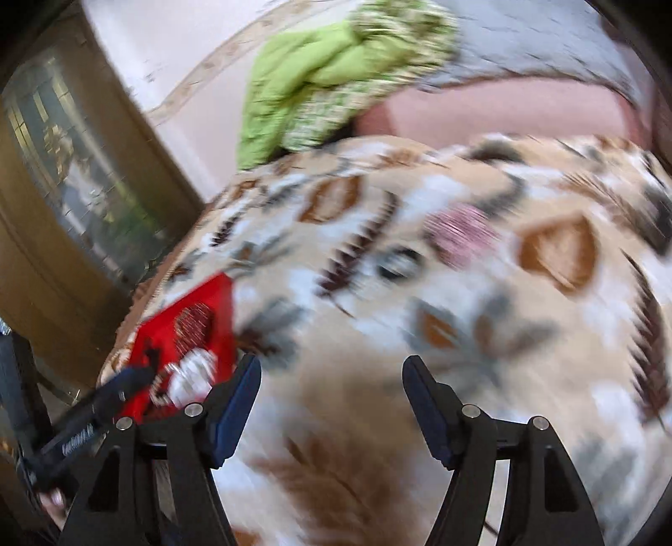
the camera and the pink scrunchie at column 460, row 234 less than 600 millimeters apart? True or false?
true
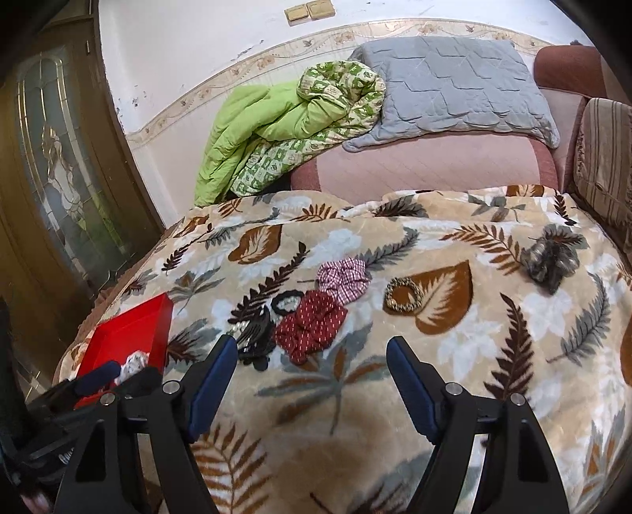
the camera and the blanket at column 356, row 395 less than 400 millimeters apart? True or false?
true
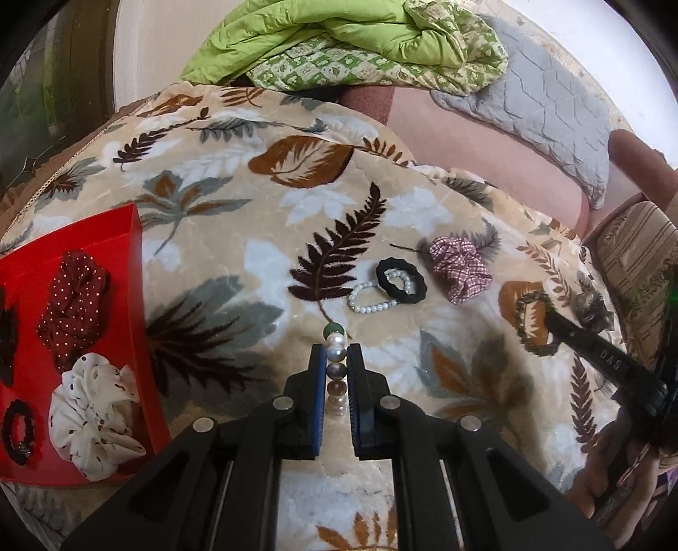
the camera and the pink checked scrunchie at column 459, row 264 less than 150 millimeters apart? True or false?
false
